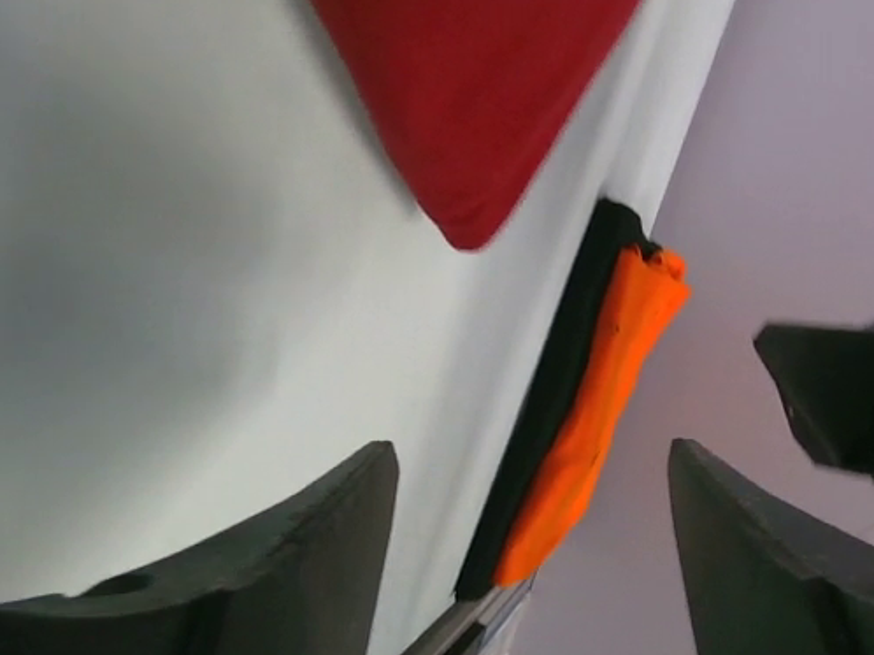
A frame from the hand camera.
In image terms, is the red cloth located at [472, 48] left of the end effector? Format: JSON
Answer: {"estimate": true}
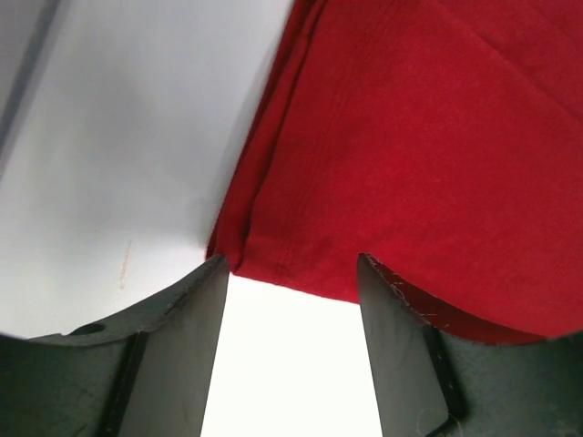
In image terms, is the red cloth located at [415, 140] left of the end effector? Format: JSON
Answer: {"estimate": false}
